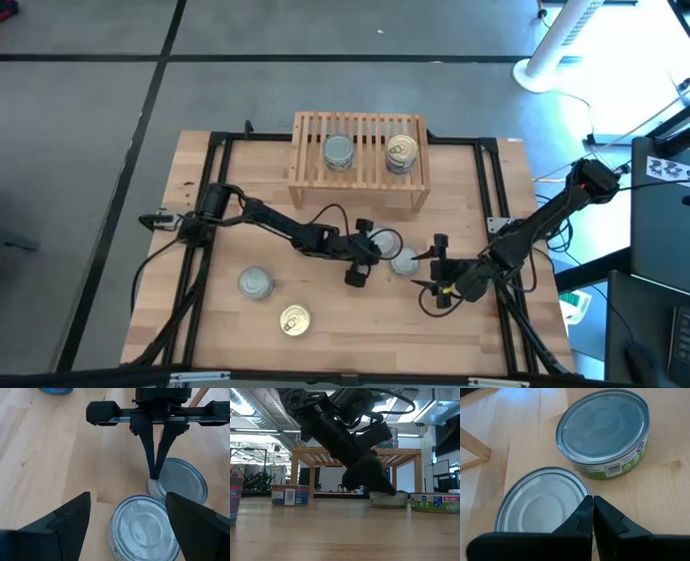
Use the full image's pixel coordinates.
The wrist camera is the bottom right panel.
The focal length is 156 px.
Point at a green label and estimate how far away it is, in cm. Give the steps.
Pixel: (629, 465)
Edge pixels: (581, 473), (642, 457)
Size in pixels = √((642 - 581)² + (473 - 457)²) = 63 px
Real size ≈ 5.7 cm
Depth = focal length × real size / size in pixels = 156 × 5.7 / 63 = 14.1 cm
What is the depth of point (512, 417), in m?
0.25
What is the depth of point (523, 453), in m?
0.20
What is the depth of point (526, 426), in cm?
22.5
